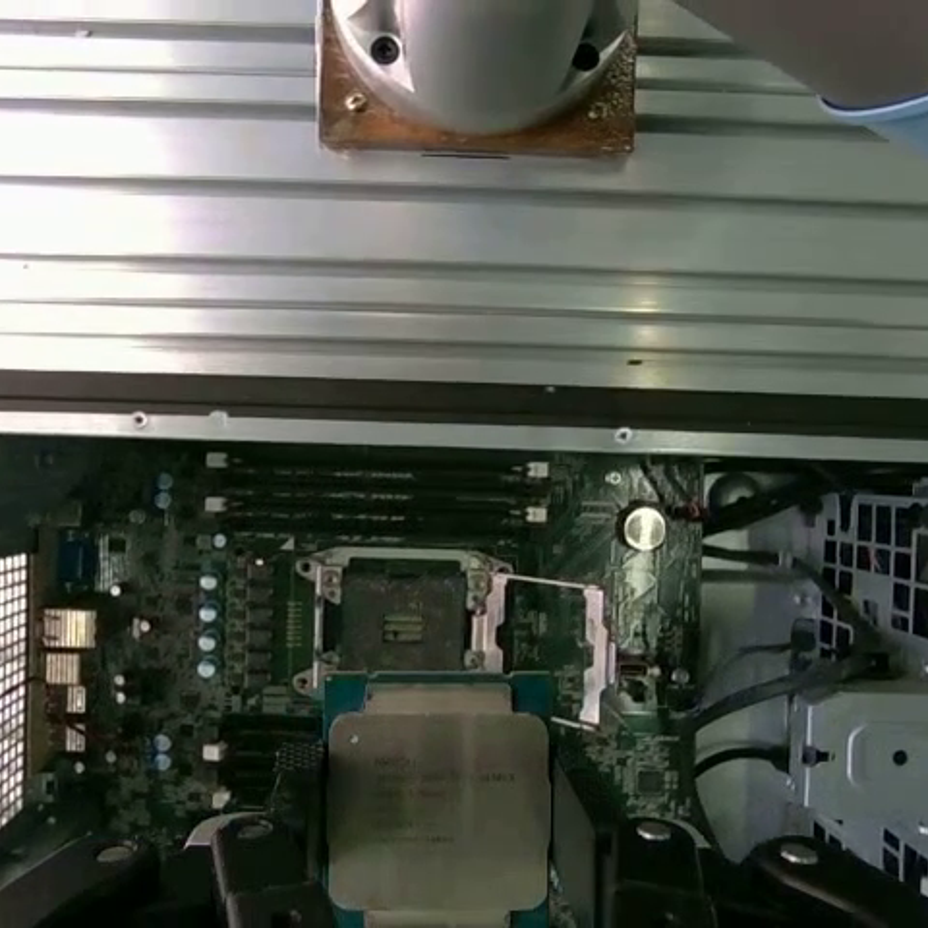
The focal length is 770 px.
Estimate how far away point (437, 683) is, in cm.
16.6
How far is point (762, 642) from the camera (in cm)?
38.0
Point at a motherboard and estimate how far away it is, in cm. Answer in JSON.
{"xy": [225, 575], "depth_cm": 36.4}
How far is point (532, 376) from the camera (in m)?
0.389
